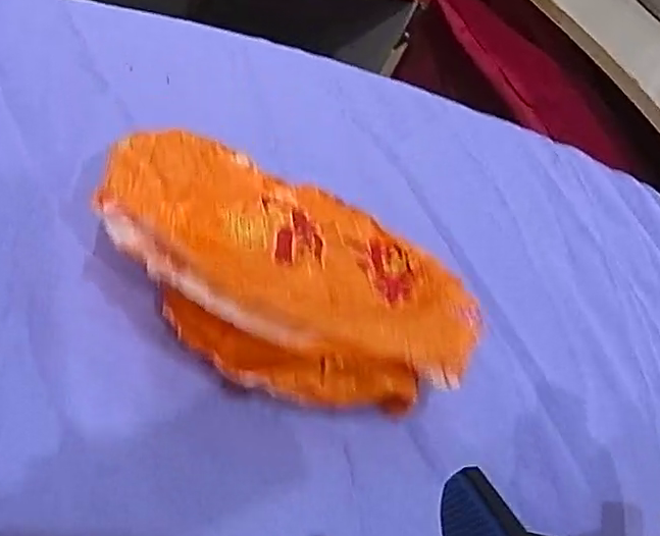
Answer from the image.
Locate the crumpled orange wrapper and estimate the distance from the camera (centimetres). Answer: (284, 271), 19.2 centimeters
